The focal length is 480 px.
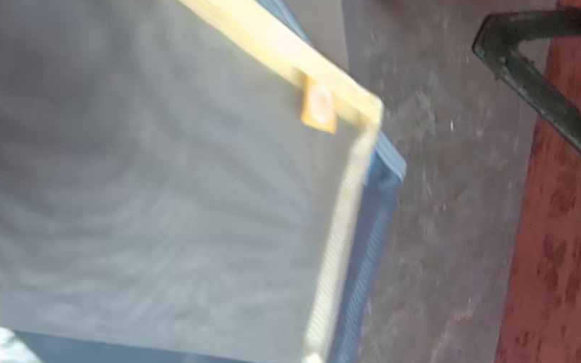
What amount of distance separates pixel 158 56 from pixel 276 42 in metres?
0.044

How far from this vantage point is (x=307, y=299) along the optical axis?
0.798 feet

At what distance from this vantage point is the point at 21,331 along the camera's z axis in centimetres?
14.4

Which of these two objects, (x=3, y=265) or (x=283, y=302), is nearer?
(x=3, y=265)

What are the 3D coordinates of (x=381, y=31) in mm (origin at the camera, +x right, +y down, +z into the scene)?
(53, -88, 314)

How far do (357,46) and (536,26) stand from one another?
105mm

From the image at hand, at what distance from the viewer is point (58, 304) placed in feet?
0.502

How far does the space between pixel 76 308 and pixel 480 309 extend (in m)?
0.513

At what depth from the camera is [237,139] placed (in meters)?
0.192

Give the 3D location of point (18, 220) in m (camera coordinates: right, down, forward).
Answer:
(-0.084, 0.012, 0.136)

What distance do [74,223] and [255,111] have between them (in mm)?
82

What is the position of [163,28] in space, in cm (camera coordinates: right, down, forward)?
(-4.4, -5.0, 15.9)

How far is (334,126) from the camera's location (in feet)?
0.697

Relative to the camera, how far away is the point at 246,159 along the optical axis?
0.197m

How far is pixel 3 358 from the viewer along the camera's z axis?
141mm

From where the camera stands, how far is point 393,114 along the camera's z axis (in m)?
0.347

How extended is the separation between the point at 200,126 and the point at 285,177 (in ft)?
0.166

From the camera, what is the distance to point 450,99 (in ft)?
1.406
